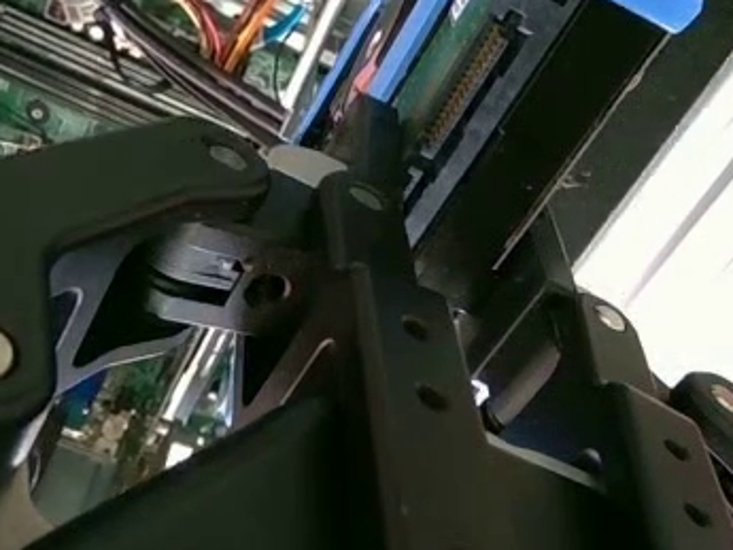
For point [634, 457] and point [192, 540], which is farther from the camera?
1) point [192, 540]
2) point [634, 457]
2
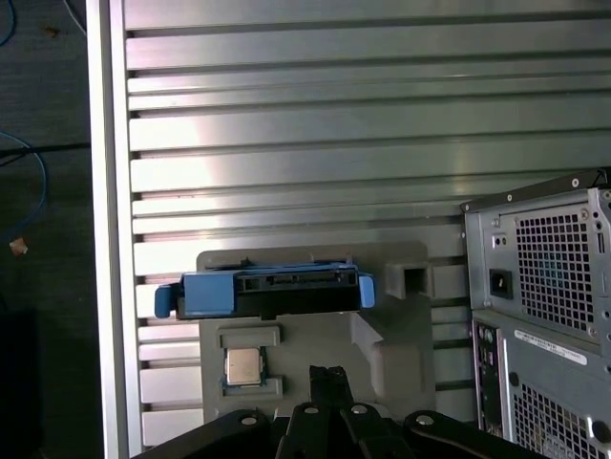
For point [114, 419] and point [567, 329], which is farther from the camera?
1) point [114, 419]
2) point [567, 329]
1
